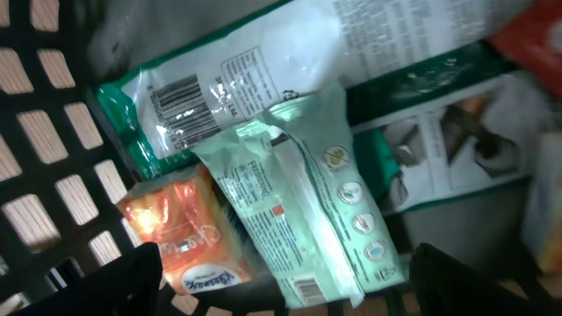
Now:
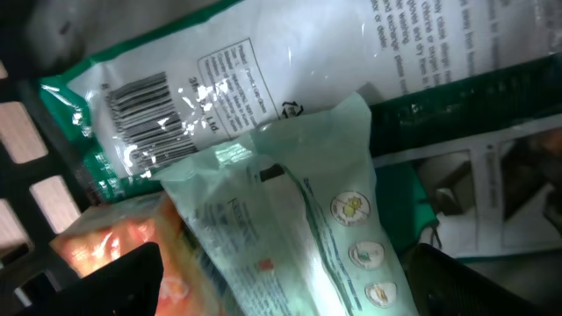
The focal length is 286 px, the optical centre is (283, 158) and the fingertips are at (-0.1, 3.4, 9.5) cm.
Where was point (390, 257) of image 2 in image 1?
[366, 194]
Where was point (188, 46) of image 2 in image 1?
[213, 54]
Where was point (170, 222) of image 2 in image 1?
[206, 182]
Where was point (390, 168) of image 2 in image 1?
[363, 134]
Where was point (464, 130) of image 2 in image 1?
[411, 101]
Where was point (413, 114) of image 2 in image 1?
[375, 93]
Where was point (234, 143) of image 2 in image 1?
[249, 122]
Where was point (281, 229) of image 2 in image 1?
[288, 181]
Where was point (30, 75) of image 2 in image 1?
[91, 83]
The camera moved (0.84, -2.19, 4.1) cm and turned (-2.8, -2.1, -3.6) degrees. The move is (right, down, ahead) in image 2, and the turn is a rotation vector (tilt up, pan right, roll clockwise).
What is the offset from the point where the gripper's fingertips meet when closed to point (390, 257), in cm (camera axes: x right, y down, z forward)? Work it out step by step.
In image 1: (366, 194)
Lens distortion: small
Without the rotation = (366, 194) rotated by (2.8, 2.1, 3.6) degrees = (375, 186)
Shift in y = 186 - 257 = -71 px
Pixels from centre = 186 - 158 = 28 px
Depth = (focal length · move down - pixels from centre · move ahead) / shift = (286 · (-2.19) - 28 · 4.1) / (-71) = (-626.34 - 114.8) / (-71) = -741.14 / (-71) = 10.4 cm
Right of the camera = (x - centre x) · depth / focal length = (390 - 283) · 10.4 / 286 = 3.9 cm
Down from the camera = (y - centre y) · depth / focal length = (257 - 158) · 10.4 / 286 = 3.6 cm
From the fingertips = (right, down, depth) - fingertips = (3.9, 3.6, 10.4) - (-0.1, 3.4, 9.5) = (4.0, 0.2, 0.9) cm
Between the fingers? maybe
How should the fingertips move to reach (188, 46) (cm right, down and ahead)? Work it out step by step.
In image 1: (213, 54)
Lens distortion: small
Without the rotation = (213, 54) rotated by (2.8, 2.1, 3.6) degrees = (230, 35)
Shift in x = 230 - 188 = 42 px
Pixels from centre = 230 - 283 = -53 px
Depth = (focal length · move right - pixels from centre · move ahead) / shift = (286 · 0.84 - (-53) · 4.1) / 42 = (240.24 - (-217.3)) / 42 = 457.54 / 42 = 10.9 cm
Right of the camera = (x - centre x) · depth / focal length = (188 - 283) · 10.9 / 286 = -3.6 cm
Down from the camera = (y - centre y) · depth / focal length = (46 - 158) · 10.9 / 286 = -4.3 cm
From the fingertips = (right, down, depth) - fingertips = (-3.6, -4.3, 10.9) - (-0.1, 3.4, 9.5) = (-3.5, -7.7, 1.4) cm
Between the fingers? no
